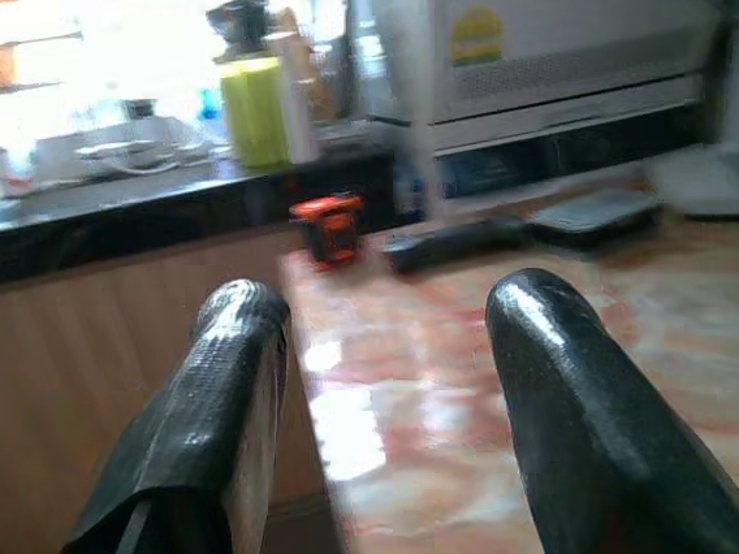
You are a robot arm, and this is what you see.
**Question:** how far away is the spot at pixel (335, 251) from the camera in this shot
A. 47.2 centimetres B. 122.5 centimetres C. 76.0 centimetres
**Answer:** C. 76.0 centimetres

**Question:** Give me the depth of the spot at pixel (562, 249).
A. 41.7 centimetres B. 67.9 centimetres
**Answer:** B. 67.9 centimetres

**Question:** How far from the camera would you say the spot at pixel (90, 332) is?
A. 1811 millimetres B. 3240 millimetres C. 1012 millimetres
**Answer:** C. 1012 millimetres

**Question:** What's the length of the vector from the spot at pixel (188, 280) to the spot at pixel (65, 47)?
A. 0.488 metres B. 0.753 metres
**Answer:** B. 0.753 metres

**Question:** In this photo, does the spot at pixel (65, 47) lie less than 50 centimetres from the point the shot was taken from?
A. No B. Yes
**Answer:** A. No

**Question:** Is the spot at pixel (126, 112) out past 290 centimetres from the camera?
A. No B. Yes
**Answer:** A. No

